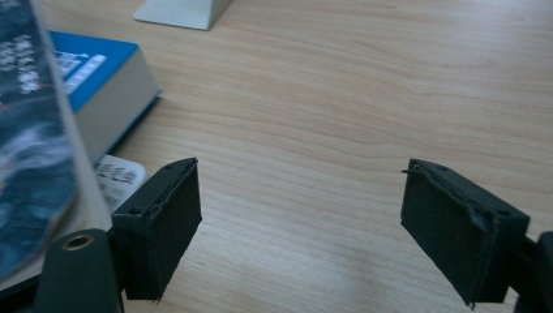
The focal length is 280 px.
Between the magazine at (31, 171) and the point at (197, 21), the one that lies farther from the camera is the point at (197, 21).
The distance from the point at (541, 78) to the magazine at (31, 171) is 11.4in.
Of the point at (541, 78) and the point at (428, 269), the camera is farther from the point at (541, 78).
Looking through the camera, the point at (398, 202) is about 5.9in away.
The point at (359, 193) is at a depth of 6.1in.
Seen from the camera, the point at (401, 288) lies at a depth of 5.0in.
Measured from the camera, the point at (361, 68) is 8.2in away.
